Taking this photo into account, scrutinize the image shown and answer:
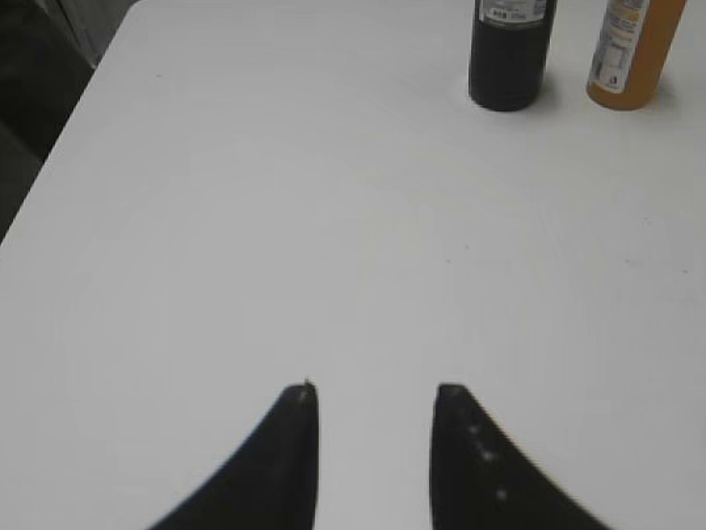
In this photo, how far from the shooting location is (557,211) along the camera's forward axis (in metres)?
0.45

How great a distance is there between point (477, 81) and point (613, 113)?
11.3cm

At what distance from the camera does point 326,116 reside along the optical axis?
542 mm

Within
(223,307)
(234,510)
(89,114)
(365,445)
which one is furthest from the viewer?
(89,114)

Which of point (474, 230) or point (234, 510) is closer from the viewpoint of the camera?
point (234, 510)

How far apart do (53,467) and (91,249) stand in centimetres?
16.0

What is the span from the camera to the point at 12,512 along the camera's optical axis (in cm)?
33.6

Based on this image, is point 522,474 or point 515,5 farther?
point 515,5

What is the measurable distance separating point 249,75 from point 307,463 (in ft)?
1.75

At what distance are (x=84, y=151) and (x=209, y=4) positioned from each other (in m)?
0.24

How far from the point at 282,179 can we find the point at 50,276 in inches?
6.90

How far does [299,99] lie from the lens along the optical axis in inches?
22.05

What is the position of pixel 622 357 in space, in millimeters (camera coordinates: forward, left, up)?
(372, -156, -53)

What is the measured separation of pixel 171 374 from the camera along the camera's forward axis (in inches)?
15.14

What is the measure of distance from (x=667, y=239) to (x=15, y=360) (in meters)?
0.42

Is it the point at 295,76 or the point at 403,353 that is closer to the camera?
the point at 403,353

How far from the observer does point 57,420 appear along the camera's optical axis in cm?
37.0

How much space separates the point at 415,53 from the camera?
596 mm

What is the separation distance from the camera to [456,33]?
24.17 inches

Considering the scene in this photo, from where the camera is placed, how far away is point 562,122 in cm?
51.9

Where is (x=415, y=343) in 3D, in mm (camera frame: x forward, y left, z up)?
(388, -38, -47)

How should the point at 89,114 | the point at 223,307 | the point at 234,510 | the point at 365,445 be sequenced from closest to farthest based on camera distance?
the point at 234,510 < the point at 365,445 < the point at 223,307 < the point at 89,114

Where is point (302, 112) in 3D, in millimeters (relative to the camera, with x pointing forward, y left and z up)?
(547, 43, 130)
